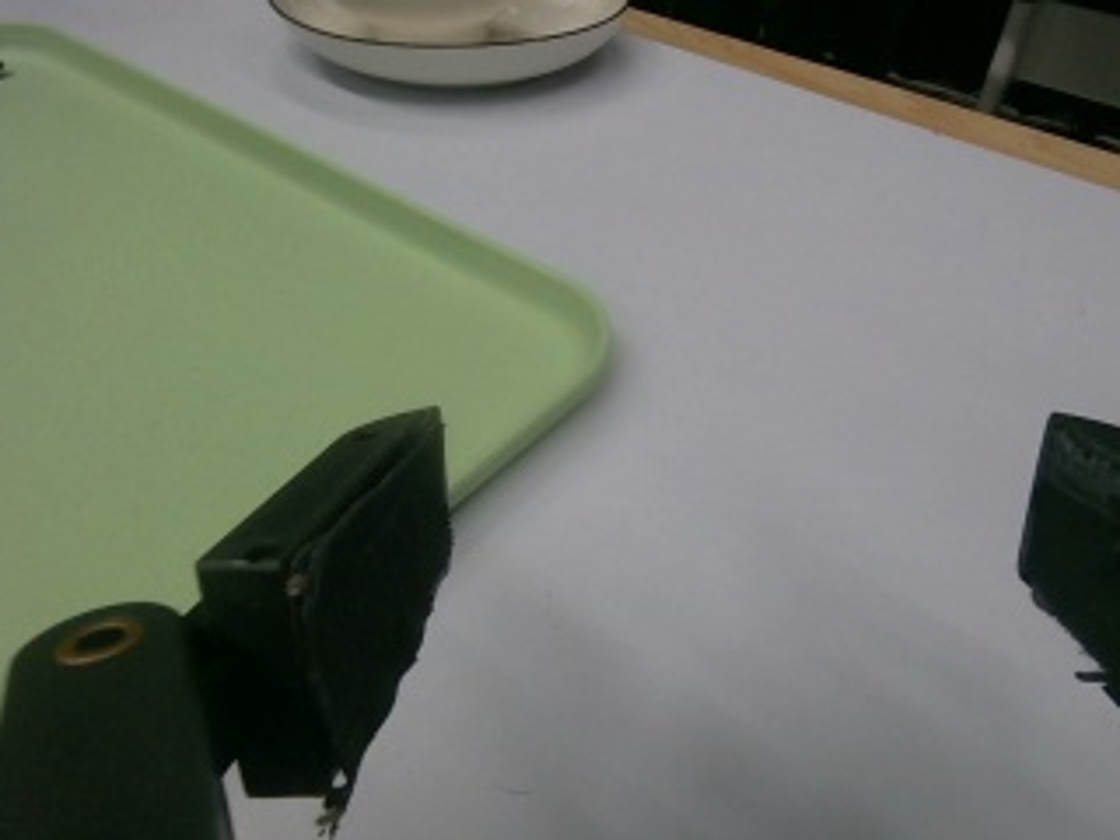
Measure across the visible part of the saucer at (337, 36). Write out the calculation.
Real size ~ 13.7 cm
Opposite edges: (302, 43), (603, 43)
Size in pixels = 603 - 302 = 301 px
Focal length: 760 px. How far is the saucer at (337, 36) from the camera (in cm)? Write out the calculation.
Depth = focal length * real size / size in pixels = 760 * 13.7 / 301 = 34.6 cm
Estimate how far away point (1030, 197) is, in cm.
33.0
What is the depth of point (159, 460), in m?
0.19
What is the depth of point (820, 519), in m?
0.20
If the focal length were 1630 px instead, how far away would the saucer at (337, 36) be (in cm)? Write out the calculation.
Depth = focal length * real size / size in pixels = 1630 * 13.7 / 301 = 74.2 cm
